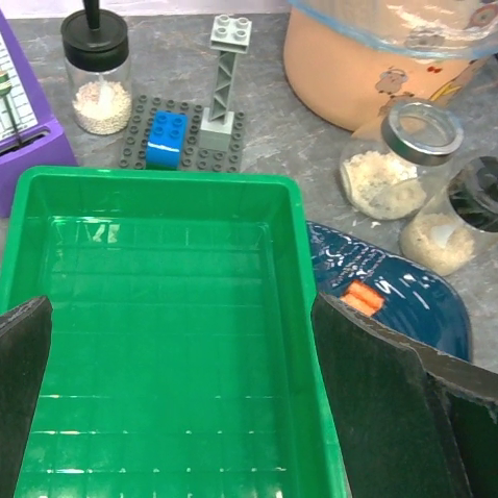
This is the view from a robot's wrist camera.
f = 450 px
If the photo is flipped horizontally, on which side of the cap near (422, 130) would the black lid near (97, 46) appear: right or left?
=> right
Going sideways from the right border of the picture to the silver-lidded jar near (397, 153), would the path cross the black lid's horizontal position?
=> no
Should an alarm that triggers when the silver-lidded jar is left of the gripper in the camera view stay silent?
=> yes
